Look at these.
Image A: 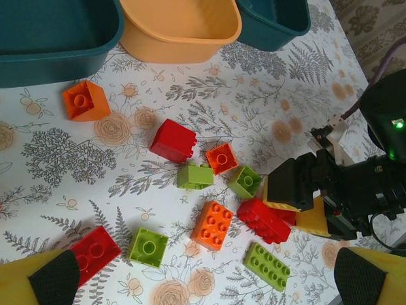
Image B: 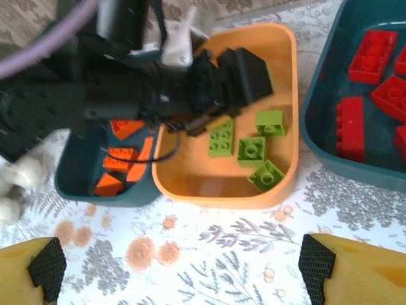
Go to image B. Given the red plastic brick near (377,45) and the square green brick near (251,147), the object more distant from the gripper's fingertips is the red plastic brick.
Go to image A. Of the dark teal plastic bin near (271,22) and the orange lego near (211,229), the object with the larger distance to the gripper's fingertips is the dark teal plastic bin.
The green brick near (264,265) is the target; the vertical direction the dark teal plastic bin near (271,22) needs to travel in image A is down.
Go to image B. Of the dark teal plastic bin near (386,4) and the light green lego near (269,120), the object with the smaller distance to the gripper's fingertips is the light green lego.
